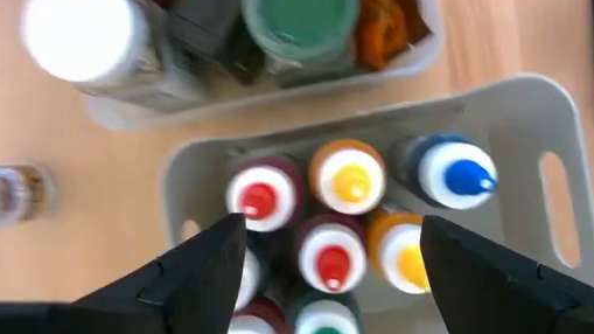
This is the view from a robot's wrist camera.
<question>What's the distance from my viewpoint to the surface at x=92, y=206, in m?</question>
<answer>0.266 m</answer>
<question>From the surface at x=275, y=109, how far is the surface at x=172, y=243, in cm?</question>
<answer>11.7 cm</answer>
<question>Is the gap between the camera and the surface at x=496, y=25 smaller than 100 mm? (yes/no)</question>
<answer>no</answer>
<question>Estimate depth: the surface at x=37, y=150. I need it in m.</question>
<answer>0.267 m</answer>
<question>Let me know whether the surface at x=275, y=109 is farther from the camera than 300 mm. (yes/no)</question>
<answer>no</answer>
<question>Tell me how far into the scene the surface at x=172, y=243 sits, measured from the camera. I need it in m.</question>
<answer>0.182 m</answer>
